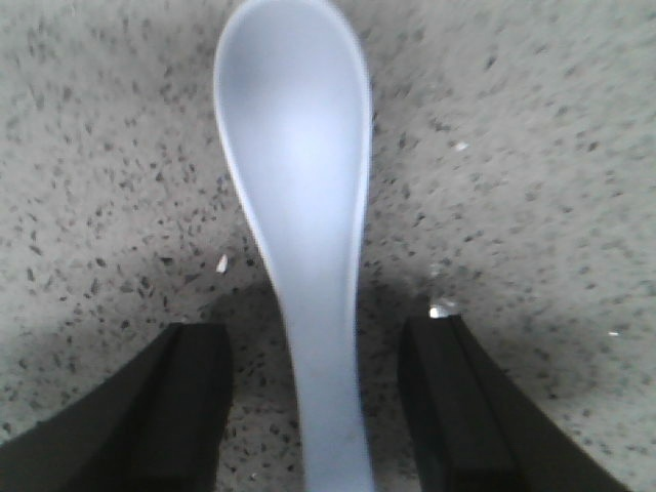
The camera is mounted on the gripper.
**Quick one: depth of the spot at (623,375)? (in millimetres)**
133

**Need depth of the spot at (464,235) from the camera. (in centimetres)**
14.4

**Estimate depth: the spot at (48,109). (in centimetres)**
14.6

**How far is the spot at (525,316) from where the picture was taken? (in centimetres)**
14.5

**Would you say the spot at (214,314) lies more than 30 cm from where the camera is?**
Nope

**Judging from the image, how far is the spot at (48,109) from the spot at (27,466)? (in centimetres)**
11.1

